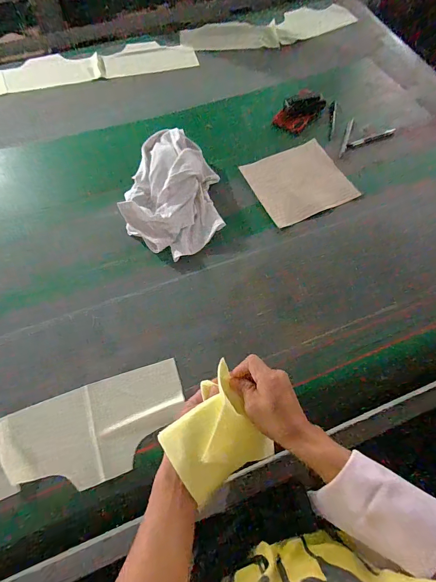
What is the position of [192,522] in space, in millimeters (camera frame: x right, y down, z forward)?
(-32, 287, 408)

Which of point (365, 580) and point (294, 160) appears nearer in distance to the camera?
point (365, 580)

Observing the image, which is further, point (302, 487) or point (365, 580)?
point (302, 487)

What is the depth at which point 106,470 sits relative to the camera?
1.682 feet

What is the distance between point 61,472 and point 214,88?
3.411ft

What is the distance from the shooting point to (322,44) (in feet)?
3.289

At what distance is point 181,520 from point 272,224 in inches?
21.77

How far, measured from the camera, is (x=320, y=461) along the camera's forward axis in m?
0.400

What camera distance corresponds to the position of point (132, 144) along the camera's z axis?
89.2 centimetres

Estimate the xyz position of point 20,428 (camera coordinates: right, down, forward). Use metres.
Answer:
(-0.319, 0.222, 0.530)

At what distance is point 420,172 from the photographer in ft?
3.319

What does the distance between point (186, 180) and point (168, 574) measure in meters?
0.641

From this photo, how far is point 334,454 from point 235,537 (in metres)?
0.167

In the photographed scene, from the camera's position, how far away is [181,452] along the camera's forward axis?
419mm

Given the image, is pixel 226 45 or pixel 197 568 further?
pixel 226 45

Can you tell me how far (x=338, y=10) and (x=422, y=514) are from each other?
4.323ft

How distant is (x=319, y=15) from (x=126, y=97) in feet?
2.152

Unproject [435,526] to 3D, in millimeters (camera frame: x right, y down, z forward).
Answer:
(228, 247, 344)

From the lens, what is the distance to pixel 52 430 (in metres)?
0.537

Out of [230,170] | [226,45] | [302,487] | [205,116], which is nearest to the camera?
[302,487]

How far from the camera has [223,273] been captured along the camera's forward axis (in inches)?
27.12

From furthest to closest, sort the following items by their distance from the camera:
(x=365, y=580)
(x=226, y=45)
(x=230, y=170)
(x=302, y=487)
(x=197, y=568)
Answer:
(x=226, y=45), (x=230, y=170), (x=302, y=487), (x=197, y=568), (x=365, y=580)

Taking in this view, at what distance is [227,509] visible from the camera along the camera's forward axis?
43.2 centimetres
